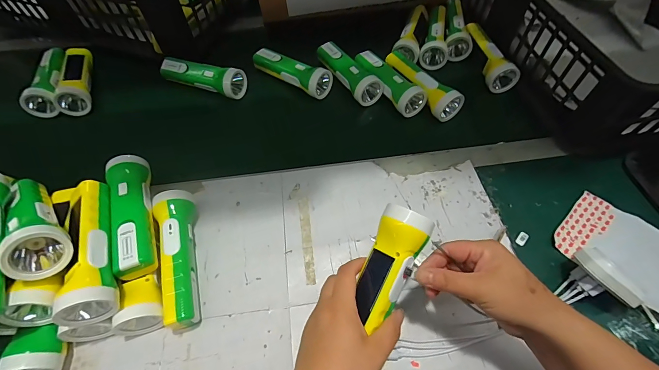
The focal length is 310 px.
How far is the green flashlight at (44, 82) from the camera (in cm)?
57.3
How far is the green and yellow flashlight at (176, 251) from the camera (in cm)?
38.9
